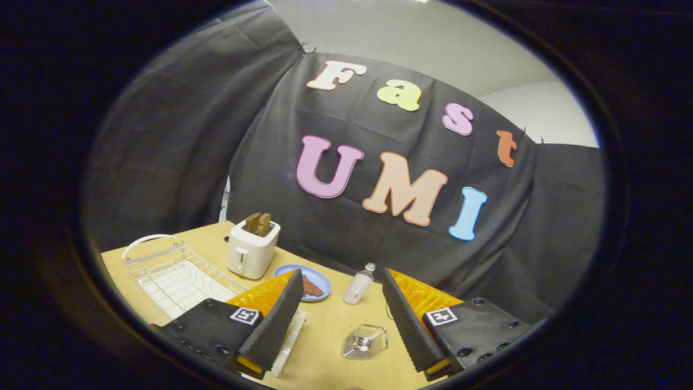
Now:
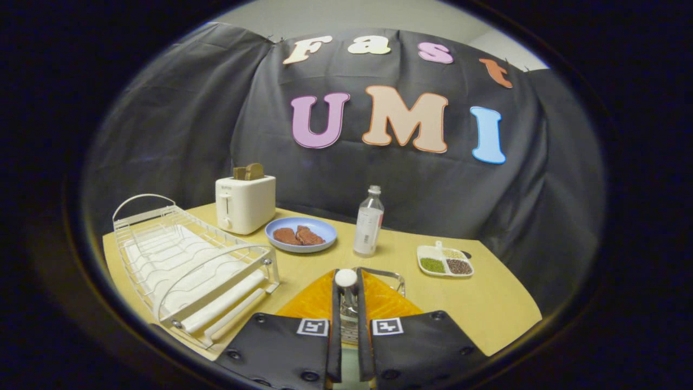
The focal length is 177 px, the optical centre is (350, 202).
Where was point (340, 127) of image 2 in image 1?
[345, 184]
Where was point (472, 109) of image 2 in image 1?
[464, 190]
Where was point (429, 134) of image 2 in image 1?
[419, 209]
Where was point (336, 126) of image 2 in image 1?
[341, 182]
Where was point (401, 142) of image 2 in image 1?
[395, 212]
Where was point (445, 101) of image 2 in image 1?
[444, 179]
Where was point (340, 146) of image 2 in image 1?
[340, 201]
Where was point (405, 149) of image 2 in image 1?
[396, 218]
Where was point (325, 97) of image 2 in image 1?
[339, 147]
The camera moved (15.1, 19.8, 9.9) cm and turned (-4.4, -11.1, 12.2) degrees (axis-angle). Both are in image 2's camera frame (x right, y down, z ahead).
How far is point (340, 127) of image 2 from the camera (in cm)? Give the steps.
In image 1: (345, 184)
Lens distortion: too large to triangulate
Depth by eye: about 69.2 cm
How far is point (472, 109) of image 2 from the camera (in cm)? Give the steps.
In image 1: (464, 190)
Lens distortion: too large to triangulate
Depth by eye: about 52.7 cm
